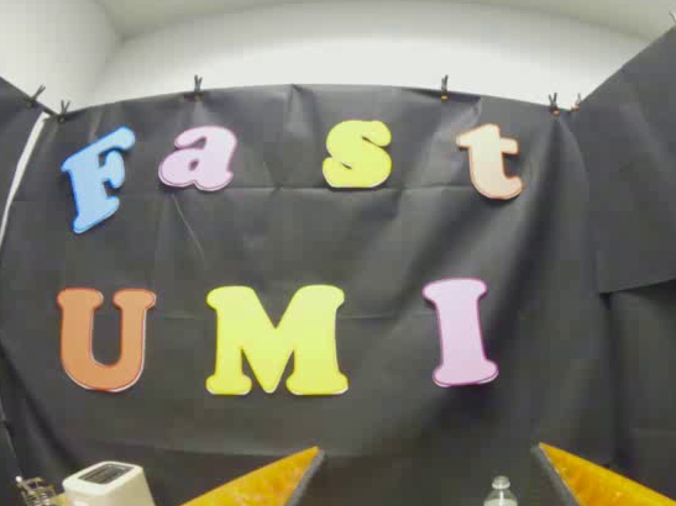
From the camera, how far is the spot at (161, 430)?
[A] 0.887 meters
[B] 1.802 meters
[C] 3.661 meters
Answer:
A
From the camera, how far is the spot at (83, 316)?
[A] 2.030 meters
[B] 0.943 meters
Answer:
B
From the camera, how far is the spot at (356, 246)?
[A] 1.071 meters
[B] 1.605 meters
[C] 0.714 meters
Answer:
A
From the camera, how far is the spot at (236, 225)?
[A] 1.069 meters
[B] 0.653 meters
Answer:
A
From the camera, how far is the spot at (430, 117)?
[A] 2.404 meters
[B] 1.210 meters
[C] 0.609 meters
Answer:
B
